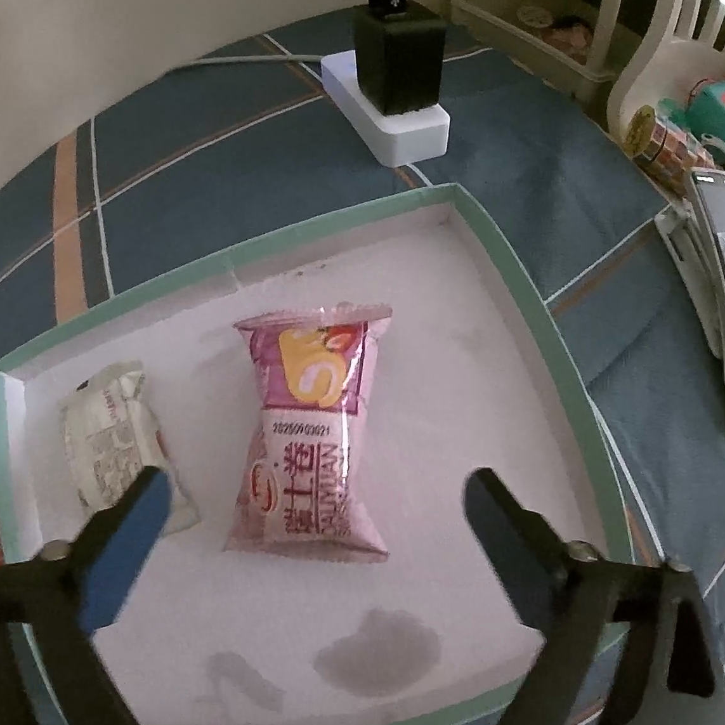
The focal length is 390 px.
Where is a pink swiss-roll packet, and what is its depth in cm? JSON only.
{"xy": [314, 433], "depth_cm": 13.4}
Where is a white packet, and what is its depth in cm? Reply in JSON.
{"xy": [117, 427], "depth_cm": 16.7}
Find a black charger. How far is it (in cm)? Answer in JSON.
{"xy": [396, 103], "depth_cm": 19.0}
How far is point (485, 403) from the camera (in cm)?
16.6
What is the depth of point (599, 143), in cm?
21.3
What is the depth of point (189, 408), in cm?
18.6
